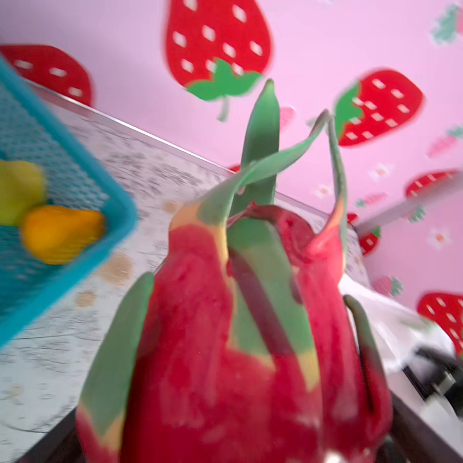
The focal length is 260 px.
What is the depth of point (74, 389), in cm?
29.9
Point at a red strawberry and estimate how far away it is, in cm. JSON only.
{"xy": [43, 63], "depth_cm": 39.5}
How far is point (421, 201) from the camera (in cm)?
78.2
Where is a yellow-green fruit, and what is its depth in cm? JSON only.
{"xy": [4, 185], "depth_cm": 27.1}
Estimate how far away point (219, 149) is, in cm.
57.0
